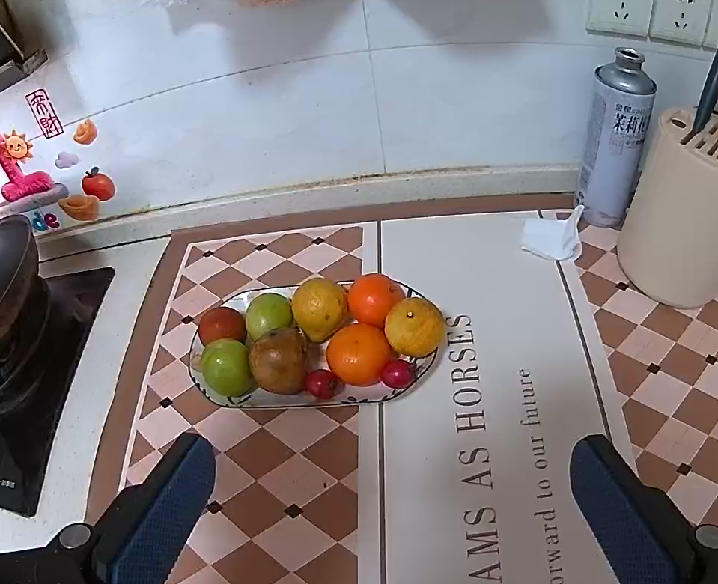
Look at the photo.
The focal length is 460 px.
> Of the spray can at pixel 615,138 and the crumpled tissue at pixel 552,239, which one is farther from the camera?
I think the crumpled tissue.
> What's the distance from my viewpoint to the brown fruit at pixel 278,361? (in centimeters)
It's 43.1 cm away.
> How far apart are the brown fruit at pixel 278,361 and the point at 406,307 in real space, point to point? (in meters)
approx 0.131 m
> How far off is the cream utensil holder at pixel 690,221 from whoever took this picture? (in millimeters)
385 mm or so.
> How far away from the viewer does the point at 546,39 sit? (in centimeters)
It's 46.0 cm away.
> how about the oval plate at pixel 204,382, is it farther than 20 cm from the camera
yes
